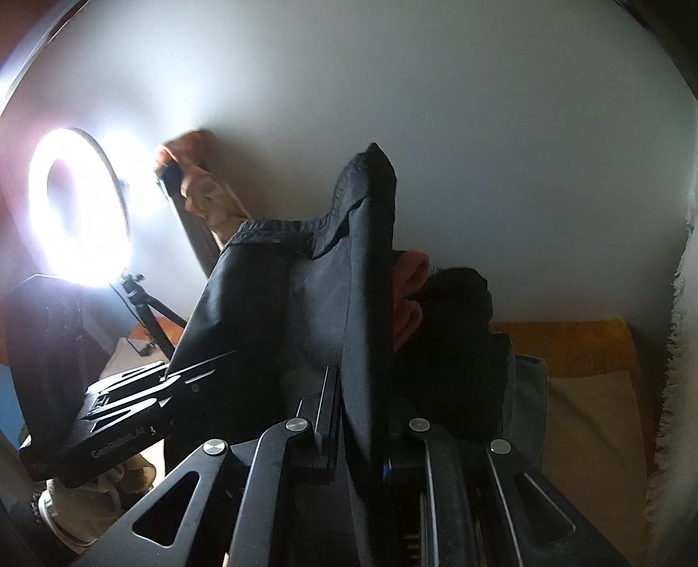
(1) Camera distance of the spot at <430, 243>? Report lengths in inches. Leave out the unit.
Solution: 11.3
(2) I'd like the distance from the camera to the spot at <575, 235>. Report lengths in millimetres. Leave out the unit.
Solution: 215
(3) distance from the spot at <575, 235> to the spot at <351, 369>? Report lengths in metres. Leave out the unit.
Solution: 0.293
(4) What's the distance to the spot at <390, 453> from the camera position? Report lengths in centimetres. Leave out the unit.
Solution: 7.0
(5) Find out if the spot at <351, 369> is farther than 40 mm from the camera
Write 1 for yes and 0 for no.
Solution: 1
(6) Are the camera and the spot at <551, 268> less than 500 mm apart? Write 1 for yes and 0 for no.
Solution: 1
